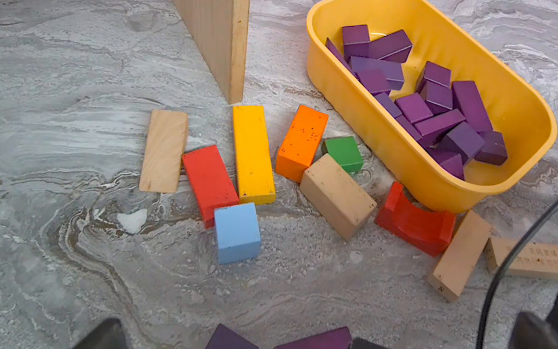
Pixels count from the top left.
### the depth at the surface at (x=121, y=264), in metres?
0.307 m

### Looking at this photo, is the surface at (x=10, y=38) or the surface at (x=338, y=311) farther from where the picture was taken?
the surface at (x=10, y=38)

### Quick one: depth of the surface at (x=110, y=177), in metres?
0.338 m

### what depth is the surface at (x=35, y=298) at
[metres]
0.292 m

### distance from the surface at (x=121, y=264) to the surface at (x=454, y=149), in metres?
0.295 m

